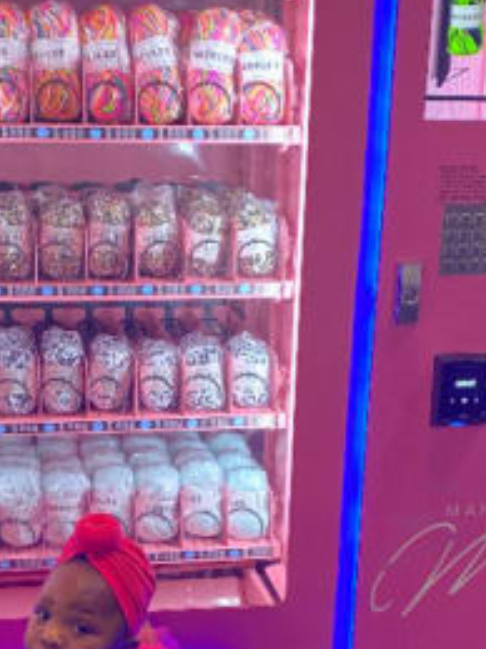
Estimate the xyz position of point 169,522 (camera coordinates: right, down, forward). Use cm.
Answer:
(-15, 41, 254)

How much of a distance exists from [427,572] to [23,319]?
3.28ft

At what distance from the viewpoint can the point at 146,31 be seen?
240cm

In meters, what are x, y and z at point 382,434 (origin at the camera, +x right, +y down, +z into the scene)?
(0.27, 0.22, 2.45)

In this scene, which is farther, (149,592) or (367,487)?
(367,487)

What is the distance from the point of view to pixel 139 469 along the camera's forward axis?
2575 mm

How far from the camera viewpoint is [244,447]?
2736 mm

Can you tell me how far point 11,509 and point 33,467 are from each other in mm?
104

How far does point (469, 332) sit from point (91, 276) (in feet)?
2.42

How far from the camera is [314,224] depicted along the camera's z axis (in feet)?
7.73

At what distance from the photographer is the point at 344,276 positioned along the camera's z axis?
239 cm

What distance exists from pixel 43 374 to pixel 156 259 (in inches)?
12.4

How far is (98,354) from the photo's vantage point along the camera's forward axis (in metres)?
2.47

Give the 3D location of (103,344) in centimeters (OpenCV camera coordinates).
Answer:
(-27, 4, 248)

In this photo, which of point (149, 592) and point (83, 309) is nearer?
point (149, 592)

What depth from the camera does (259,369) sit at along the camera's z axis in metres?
2.52

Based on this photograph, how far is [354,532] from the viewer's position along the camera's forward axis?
8.13 feet

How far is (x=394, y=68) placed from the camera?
233 cm

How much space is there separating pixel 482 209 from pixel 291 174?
0.37 metres

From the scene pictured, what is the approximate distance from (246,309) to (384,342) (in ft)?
1.51
